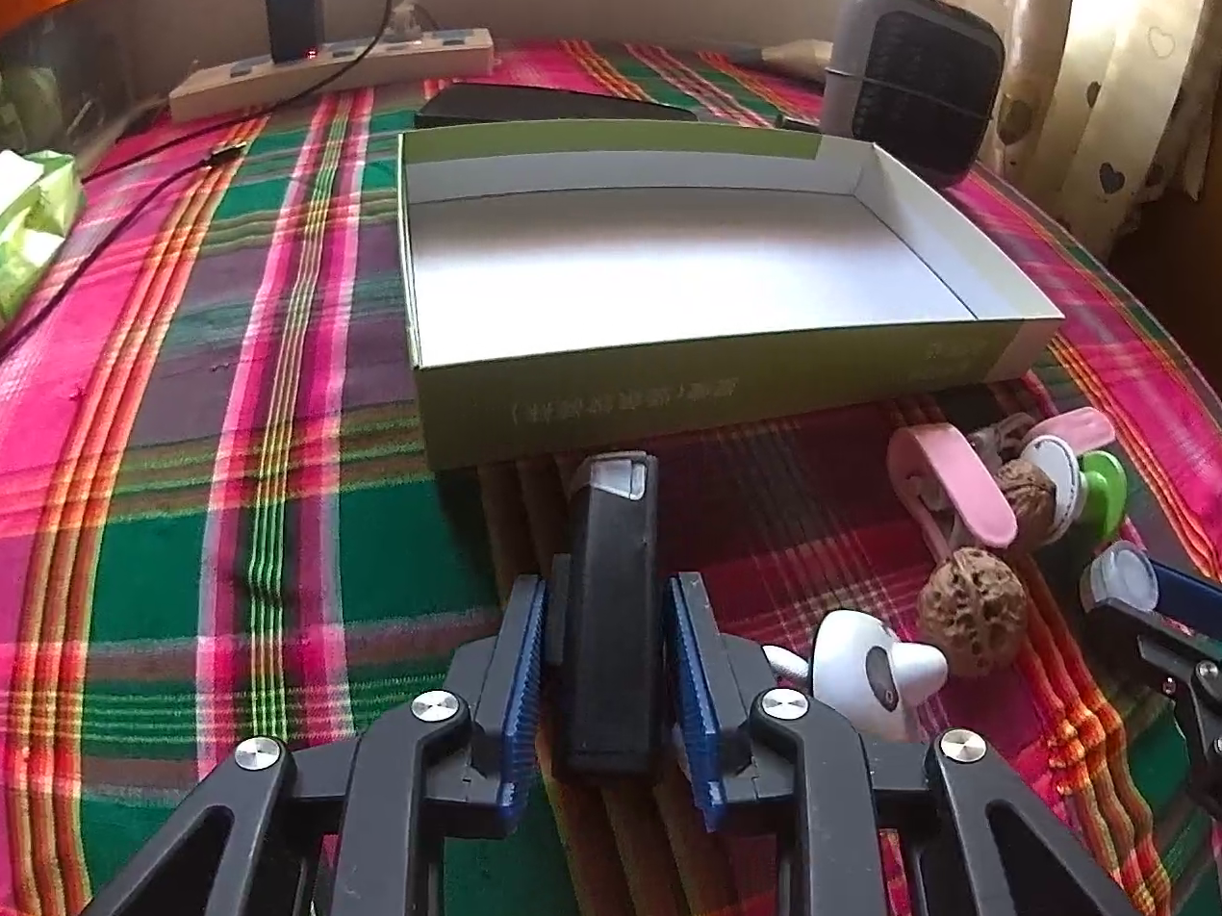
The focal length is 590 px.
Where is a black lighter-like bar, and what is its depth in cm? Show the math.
Location: (610, 596)
Edge pixels: (566, 613), (662, 613)
Size in the image = 662 − 566 = 96 px
Real size ≈ 1.7 cm
Depth = focal length × real size / size in the image = 590 × 1.7 / 96 = 10.4 cm
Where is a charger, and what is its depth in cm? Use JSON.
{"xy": [293, 19], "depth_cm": 30.8}
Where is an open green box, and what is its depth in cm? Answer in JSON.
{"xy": [701, 374], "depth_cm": 14.6}
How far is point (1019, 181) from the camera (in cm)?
44.8
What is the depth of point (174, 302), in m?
0.18
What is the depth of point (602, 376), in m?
0.14
